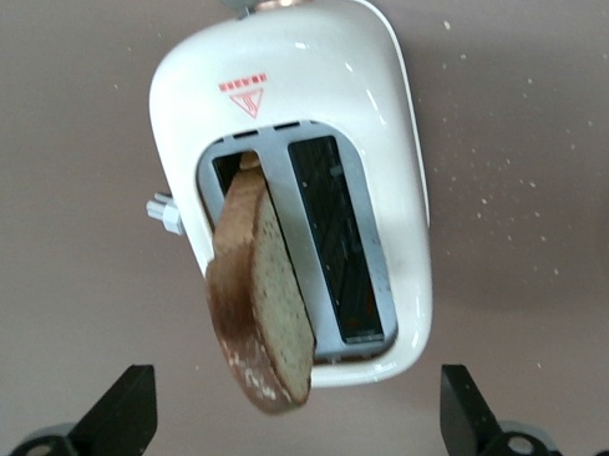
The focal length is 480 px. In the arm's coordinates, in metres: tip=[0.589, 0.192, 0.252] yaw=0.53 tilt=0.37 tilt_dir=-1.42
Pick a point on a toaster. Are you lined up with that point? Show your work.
Toaster: at (297, 81)
Going straight down, the gripper lands at: (339, 221)
Error right in the picture ≈ -0.018 m
Error up in the picture ≈ 0.079 m
Picture right, in the arm's axes = (cos(yaw), sin(yaw)) = (cos(0.53), sin(0.53)) = (0.863, 0.506)
Picture up, in the arm's axes = (-sin(yaw), cos(yaw)) = (-0.506, 0.863)
Move = error right × picture right + error up × picture up = -0.018 × (0.863, 0.506) + 0.079 × (-0.506, 0.863) = (-0.056, 0.059) m
New position = tip + move = (0.589, 0.192) + (-0.056, 0.059) = (0.533, 0.251) m
Length of the move = √((-0.056)² + 0.059²) = 0.081 m
Lined up (within 0.02 m)? 0.081 ≥ 0.02, so no
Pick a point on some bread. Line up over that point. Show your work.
Bread: at (258, 312)
Going straight down, the gripper lands at: (339, 221)
Error right in the picture ≈ -0.025 m
Error up in the picture ≈ -0.006 m
Picture right, in the arm's axes = (cos(yaw), sin(yaw)) = (cos(0.53), sin(0.53)) = (0.863, 0.506)
Picture up, in the arm's axes = (-sin(yaw), cos(yaw)) = (-0.506, 0.863)
Move = error right × picture right + error up × picture up = -0.025 × (0.863, 0.506) + (-0.006) × (-0.506, 0.863) = (-0.019, -0.018) m
New position = tip + move = (0.589, 0.192) + (-0.019, -0.018) = (0.570, 0.174) m
Length of the move = √((-0.019)² + (-0.018)²) = 0.026 m
Lined up before moving (within 0.02 m)? 0.026 ≥ 0.02, so no
